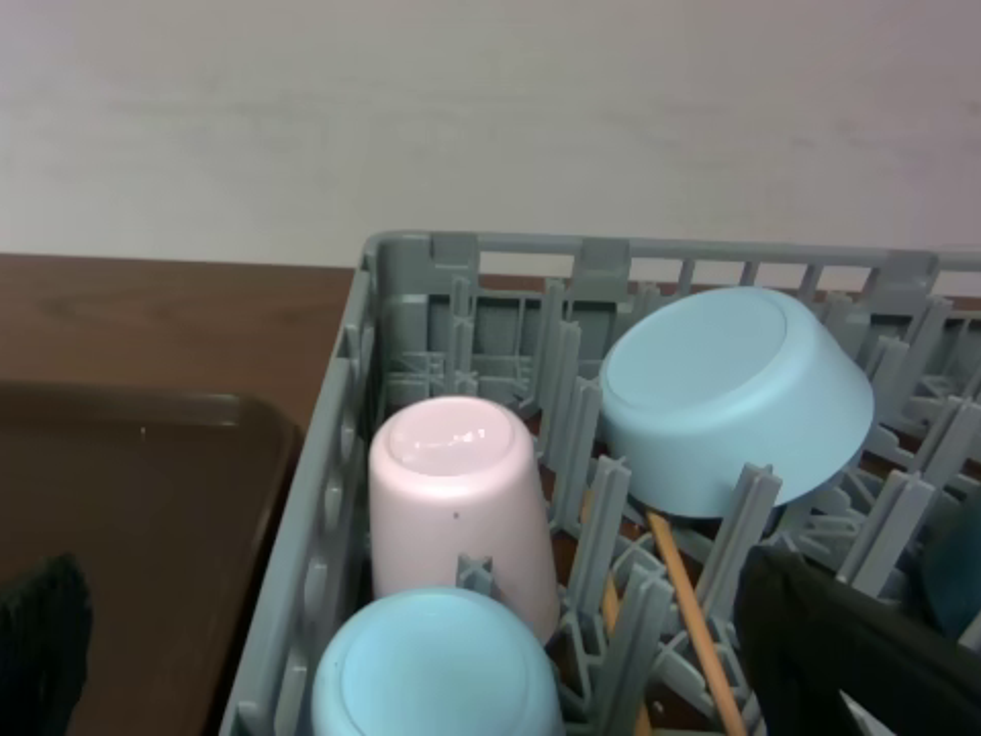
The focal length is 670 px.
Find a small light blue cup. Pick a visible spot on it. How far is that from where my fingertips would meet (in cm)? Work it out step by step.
Where the fingertips would meet: at (395, 608), depth ≈ 9.5 cm
Small light blue cup: at (436, 667), depth ≈ 15.3 cm
Ahead = object depth - fingertip depth = 15.3 - 9.5 = 5.8 cm
Right of the fingertips ≈ 0.9 cm
Down from the fingertips ≈ 3.5 cm
Distance = √(ahead² + right² + down²) = √(5.8² + 0.9² + 3.5²) = 6.8 cm
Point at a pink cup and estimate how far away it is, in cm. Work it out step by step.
Location: (454, 469)
Opposite edges: (370, 525), (546, 516)
Span in pixels = √((546 - 370)² + (525 - 516)²) = 176 px
Actual span ≈ 6.0 cm
Depth = focal length × actual span / span in pixels = 670 × 6.0 / 176 = 22.8 cm
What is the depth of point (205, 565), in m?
0.311
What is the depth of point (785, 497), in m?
0.262
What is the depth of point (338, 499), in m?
0.243
